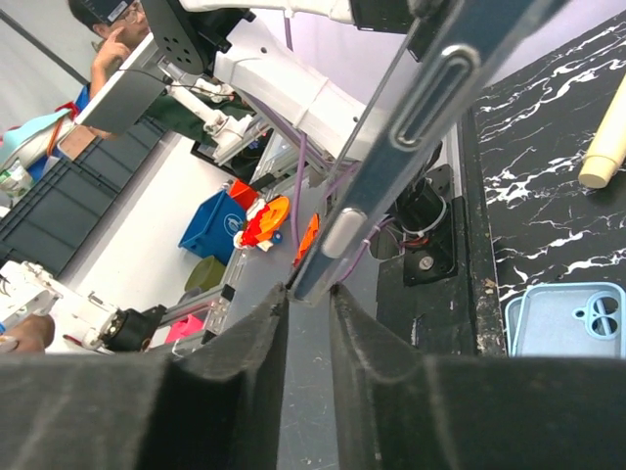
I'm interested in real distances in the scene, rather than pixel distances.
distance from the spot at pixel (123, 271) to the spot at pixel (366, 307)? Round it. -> Approx. 2.1 meters
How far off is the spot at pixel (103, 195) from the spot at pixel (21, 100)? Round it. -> Approx. 1.0 meters
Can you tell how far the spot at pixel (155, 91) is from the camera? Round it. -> Approx. 0.9 meters
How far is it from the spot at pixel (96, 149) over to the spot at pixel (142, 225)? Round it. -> Approx. 0.5 meters
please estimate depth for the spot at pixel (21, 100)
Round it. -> Approx. 2.4 meters
